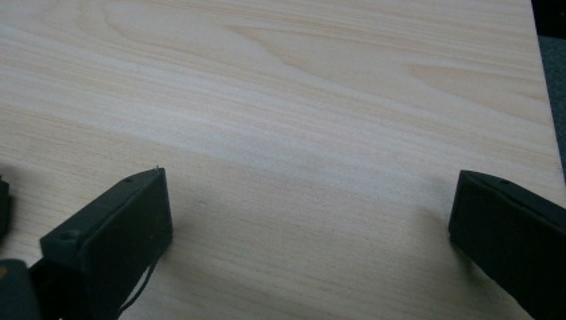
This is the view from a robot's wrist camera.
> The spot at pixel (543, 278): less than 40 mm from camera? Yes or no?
no
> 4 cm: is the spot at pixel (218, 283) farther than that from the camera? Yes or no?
yes
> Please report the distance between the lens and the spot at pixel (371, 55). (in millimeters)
135 mm
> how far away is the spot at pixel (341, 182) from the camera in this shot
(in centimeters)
10.6 cm
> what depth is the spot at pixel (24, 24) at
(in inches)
5.8 in
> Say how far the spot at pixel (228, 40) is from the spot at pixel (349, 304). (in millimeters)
123 mm
